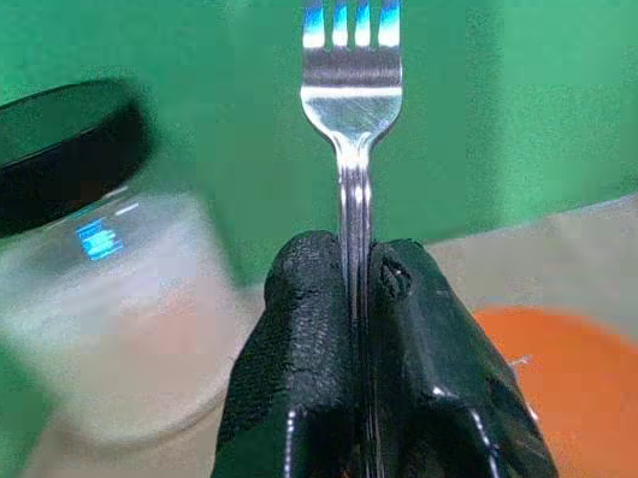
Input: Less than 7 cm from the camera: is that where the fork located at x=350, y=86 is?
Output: no
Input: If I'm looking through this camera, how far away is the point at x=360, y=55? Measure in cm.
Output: 10.6 cm
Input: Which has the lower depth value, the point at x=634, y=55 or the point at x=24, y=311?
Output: the point at x=24, y=311
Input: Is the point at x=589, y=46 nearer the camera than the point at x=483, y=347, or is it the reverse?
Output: the point at x=483, y=347
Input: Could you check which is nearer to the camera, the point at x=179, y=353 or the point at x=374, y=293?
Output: the point at x=374, y=293
